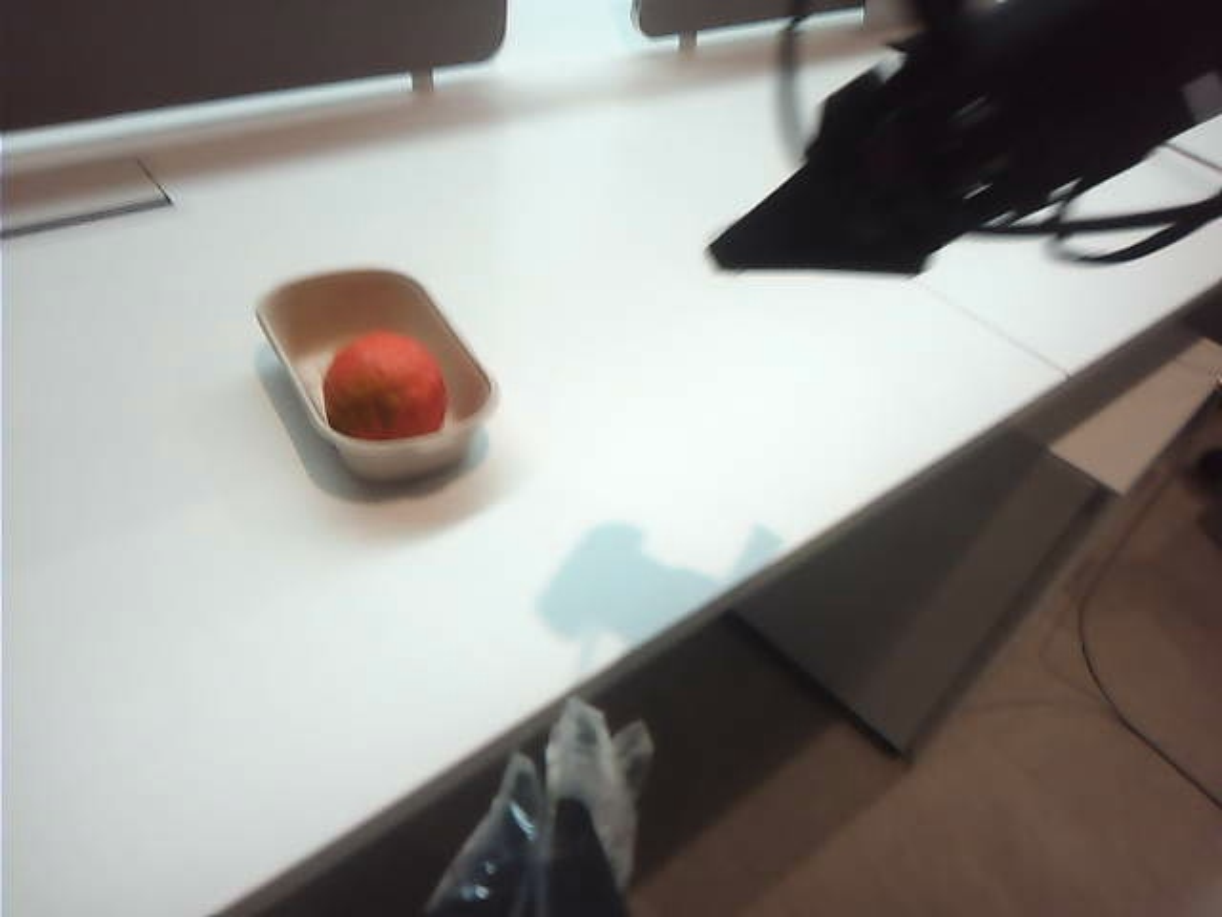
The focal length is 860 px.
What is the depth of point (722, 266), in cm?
33.1
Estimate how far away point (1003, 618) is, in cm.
103.9
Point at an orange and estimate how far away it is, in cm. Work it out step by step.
Position in the image: (384, 384)
Edges: (324, 393), (445, 379)
Size in pixels = sqrt((445 - 324)^2 + (393 - 379)^2) = 122 px
Physical size ≈ 7.0 cm
Distance = focal length * physical size / size in pixels = 860 * 7.0 / 122 = 49.3 cm
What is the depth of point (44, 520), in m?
0.480
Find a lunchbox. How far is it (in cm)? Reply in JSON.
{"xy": [287, 316], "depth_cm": 58.6}
